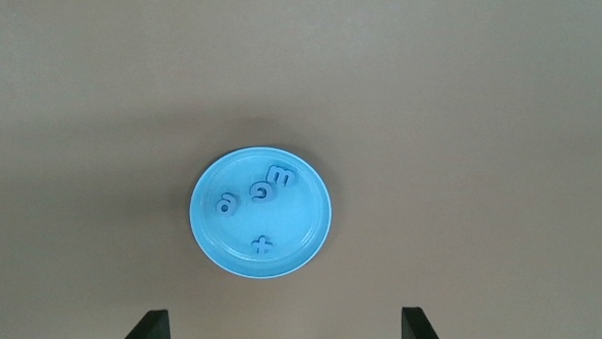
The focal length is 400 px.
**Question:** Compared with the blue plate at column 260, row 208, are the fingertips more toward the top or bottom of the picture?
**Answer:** Bottom.

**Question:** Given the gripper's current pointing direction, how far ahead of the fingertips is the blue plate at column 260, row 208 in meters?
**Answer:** 0.407m.

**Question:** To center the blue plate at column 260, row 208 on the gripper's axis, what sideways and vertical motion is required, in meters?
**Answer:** Left: 0.059m and down: 0.040m.

